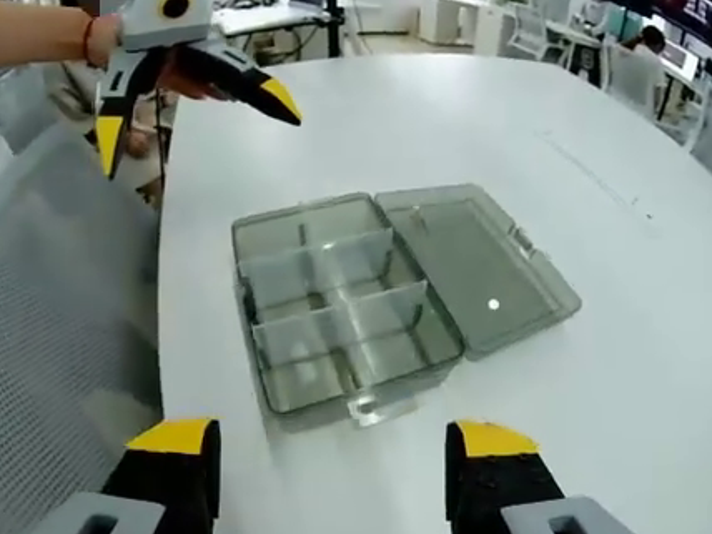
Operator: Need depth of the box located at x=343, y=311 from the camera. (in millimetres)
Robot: About 209 millimetres from the camera.
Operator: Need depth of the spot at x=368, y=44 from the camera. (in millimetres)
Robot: About 3786 millimetres from the camera.
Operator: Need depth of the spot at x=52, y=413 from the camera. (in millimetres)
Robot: About 139 millimetres from the camera.
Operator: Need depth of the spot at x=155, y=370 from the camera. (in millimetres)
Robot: About 246 millimetres from the camera.
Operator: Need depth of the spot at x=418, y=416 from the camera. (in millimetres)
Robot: About 208 millimetres from the camera.
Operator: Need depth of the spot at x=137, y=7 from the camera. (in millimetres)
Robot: About 161 millimetres from the camera.
